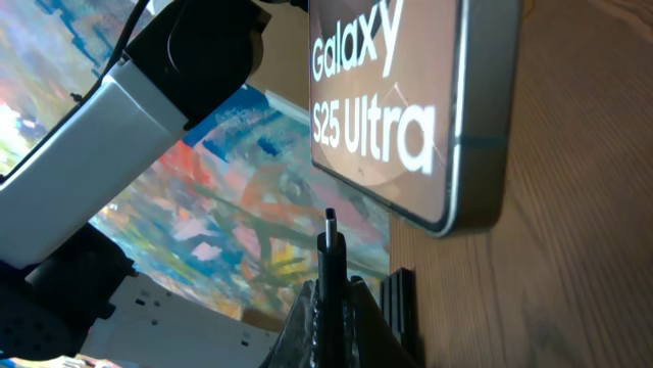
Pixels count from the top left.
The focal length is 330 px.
Q: Estimate depth: the point at (150, 199). Roughly is fine. Reply in plain English.
A: The point at (150, 199) has a depth from the camera of 45 inches.
Q: Estimate depth: the point at (165, 339). Roughly is fine. Reply in plain English.
A: The point at (165, 339) has a depth from the camera of 11 inches.
Q: Estimate depth: the point at (357, 211). Roughly is fine. Reply in plain English.
A: The point at (357, 211) has a depth from the camera of 40 inches.
Q: Estimate depth: the point at (245, 249). Roughly is fine. Reply in plain English.
A: The point at (245, 249) has a depth from the camera of 50 inches.
